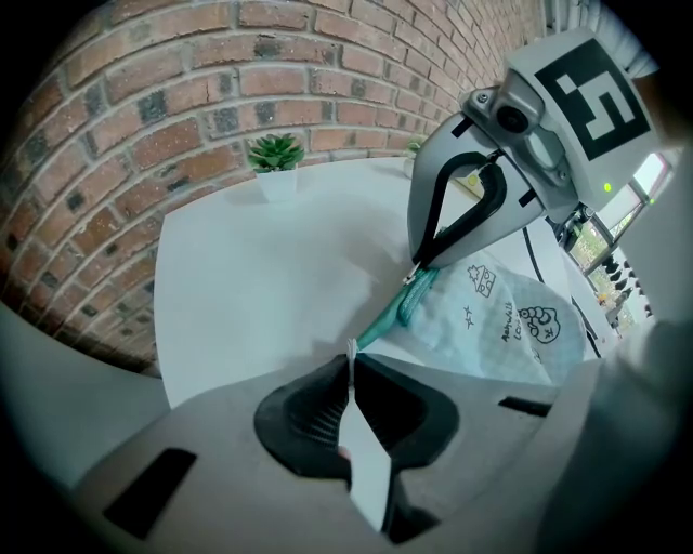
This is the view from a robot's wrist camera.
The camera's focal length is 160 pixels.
> Quick one: depth of the teal zipper at (381,321)? No need to be exact. Don't use digits.
Eleven centimetres.
> Would you say the spot at pixel (410,291) is behind the spot at pixel (366,214), depth-wise, from the camera's view? Return a boolean.
False
> Find the depth of the spot at pixel (460,354). No need to be exact. Don't use digits.
Ten centimetres.
> what is distance of the spot at pixel (214,150) to the camera
No need to be exact. Don't use digits.
Eighteen centimetres.
